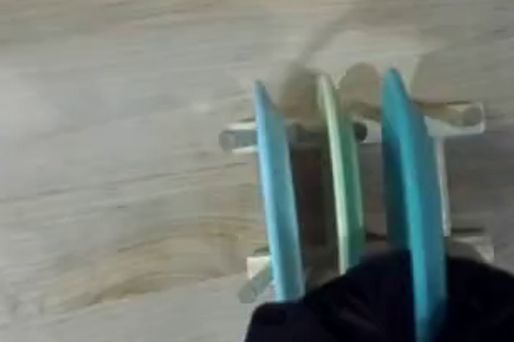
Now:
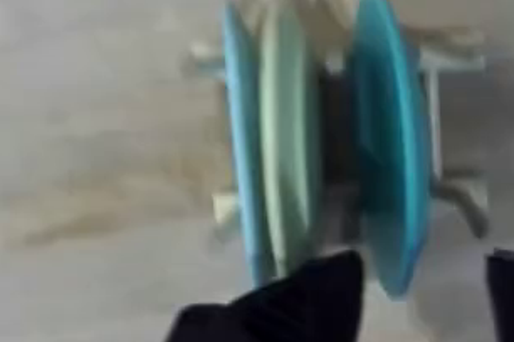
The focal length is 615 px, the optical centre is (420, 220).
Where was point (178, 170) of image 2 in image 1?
[215, 234]
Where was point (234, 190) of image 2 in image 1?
[265, 249]
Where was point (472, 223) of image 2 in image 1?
hidden
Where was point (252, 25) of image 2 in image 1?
[282, 103]
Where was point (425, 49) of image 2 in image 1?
[430, 119]
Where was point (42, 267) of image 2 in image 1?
[92, 325]
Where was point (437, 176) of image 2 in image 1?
[446, 231]
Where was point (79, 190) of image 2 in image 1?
[128, 254]
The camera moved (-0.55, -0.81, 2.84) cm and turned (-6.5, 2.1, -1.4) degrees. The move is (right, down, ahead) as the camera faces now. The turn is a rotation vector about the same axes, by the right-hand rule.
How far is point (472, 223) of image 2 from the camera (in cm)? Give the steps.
Same point in image 1: hidden, so can't triangulate
Depth: about 29.9 cm
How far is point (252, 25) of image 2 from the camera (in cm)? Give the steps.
Same point in image 1: (282, 103)
Lens distortion: small
With the camera's turn undone = (282, 103) rotated by (6.5, -2.1, 1.4) degrees = (258, 24)
Shift in x = 258 - 252 = 6 px, too small to triangulate
Depth: about 27.4 cm
